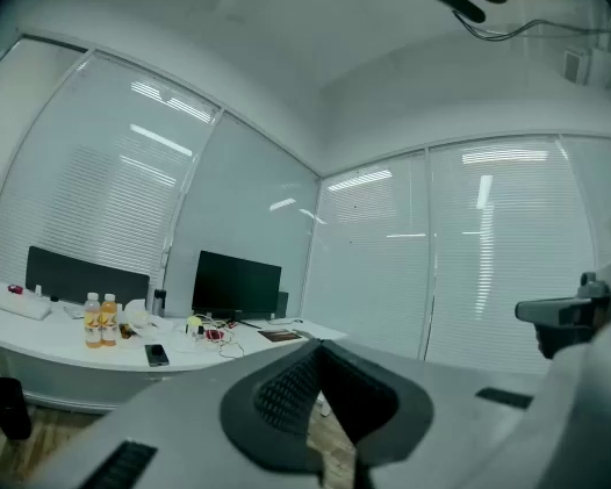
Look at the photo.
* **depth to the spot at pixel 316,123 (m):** 2.11
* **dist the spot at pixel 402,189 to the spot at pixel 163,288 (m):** 1.95
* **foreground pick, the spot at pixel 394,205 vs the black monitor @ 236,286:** black monitor @ 236,286
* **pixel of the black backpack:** Not in view.
